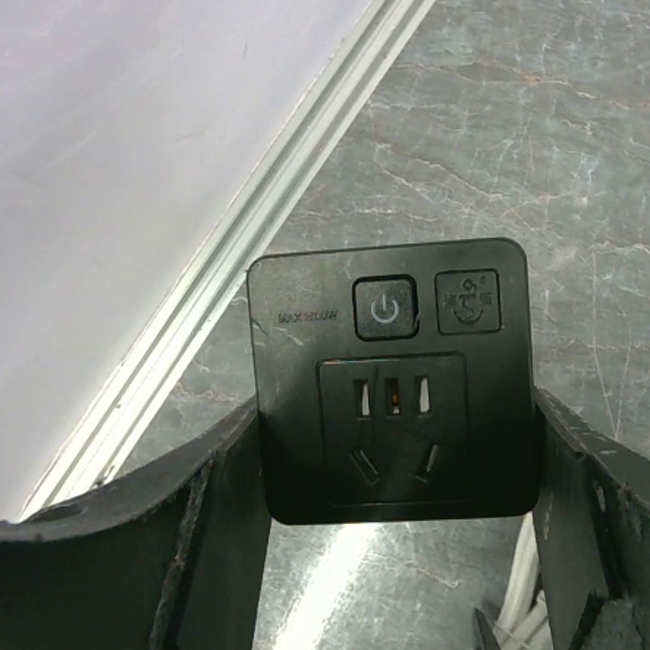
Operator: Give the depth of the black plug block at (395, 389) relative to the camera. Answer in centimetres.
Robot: Approx. 12.2 centimetres.
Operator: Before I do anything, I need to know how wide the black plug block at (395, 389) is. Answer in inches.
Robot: Approx. 2.3 inches.
